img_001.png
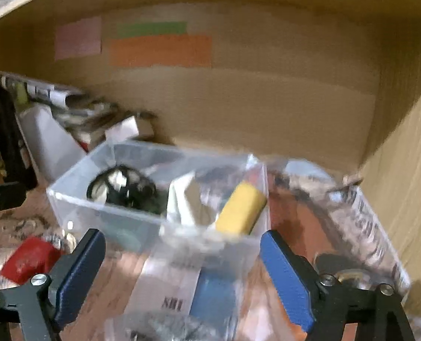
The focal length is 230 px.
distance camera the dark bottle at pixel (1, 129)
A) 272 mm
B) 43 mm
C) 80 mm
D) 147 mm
A
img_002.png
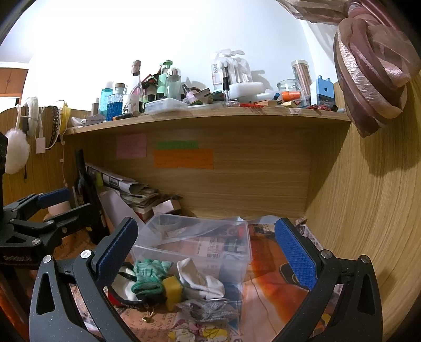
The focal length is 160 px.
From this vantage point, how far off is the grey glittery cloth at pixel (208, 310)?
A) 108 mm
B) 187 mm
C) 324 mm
B
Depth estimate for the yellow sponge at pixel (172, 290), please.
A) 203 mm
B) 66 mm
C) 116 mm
A
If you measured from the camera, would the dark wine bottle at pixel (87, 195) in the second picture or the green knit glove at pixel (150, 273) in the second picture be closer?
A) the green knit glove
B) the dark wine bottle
A
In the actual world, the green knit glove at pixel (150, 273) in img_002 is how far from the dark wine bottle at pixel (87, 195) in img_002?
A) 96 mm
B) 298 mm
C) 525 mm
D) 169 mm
B
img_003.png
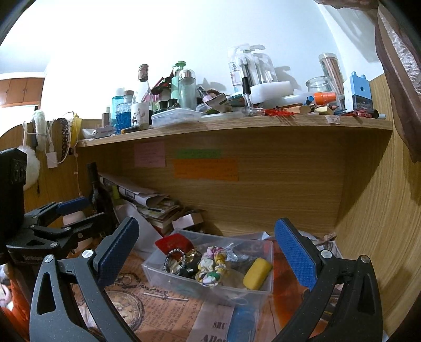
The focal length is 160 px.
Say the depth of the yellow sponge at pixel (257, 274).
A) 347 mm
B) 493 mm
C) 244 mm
C
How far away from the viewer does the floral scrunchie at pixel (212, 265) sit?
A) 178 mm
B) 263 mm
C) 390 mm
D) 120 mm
B
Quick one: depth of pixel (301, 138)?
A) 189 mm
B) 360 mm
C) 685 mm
B
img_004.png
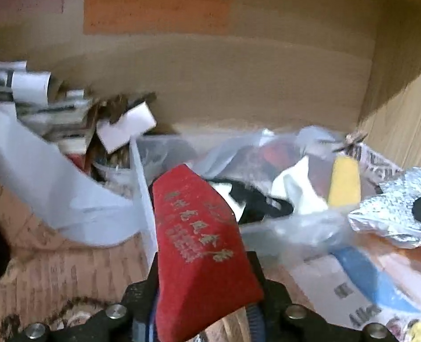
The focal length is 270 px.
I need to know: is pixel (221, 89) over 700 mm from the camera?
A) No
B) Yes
A
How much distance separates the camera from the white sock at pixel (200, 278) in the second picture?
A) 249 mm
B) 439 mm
A
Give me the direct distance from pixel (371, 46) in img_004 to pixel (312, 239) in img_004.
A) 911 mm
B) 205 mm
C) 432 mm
C
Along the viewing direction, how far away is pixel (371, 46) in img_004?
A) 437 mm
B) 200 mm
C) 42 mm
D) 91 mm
A
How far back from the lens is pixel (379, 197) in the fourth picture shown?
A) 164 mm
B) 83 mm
A
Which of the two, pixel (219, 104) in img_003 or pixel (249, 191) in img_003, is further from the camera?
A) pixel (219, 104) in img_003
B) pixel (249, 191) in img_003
B
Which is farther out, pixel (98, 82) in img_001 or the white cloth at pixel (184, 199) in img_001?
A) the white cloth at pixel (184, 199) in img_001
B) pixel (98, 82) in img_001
B
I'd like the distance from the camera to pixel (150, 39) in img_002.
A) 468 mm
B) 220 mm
A
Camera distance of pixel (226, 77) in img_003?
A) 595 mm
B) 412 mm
B
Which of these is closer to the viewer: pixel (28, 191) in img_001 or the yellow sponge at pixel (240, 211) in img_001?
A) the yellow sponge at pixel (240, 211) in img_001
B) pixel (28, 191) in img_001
A
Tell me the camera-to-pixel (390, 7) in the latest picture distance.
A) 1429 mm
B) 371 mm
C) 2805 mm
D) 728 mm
B
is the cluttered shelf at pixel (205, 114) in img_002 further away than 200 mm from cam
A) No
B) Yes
B
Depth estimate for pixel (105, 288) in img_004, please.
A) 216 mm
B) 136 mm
A
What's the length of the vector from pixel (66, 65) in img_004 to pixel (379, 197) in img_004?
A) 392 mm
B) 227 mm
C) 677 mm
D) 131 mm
A
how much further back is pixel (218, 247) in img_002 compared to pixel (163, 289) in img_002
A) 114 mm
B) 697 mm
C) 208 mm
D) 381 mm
C
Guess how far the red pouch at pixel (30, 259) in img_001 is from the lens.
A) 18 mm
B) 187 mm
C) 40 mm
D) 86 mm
B
